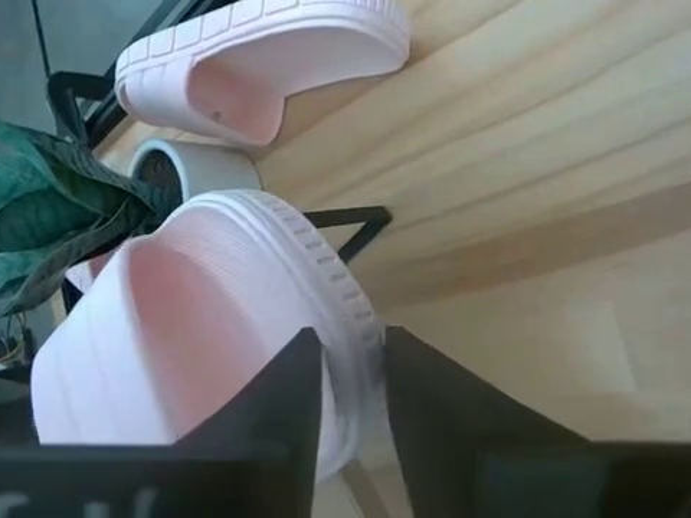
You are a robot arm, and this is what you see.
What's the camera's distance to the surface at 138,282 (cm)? 12.3cm
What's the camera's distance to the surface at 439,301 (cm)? 30.1cm
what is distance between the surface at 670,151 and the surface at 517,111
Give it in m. 0.074m
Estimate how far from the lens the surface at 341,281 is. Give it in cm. 11.1cm
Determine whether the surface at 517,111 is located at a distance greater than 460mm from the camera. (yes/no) No
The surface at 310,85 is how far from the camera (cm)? 34.4cm
